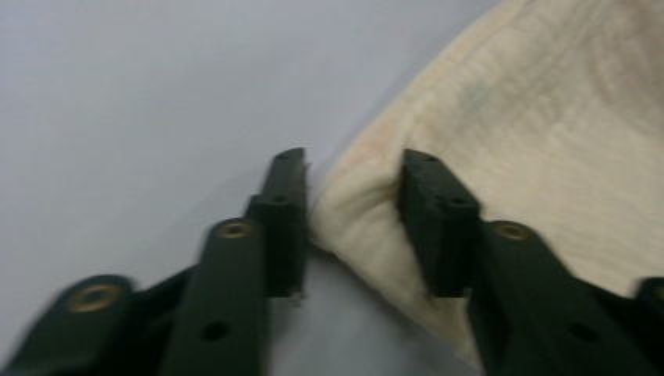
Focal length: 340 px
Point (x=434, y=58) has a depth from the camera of 14.6 cm.
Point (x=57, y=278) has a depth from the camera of 9.4 cm.
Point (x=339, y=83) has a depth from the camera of 13.7 cm.
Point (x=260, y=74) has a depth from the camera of 13.4 cm.
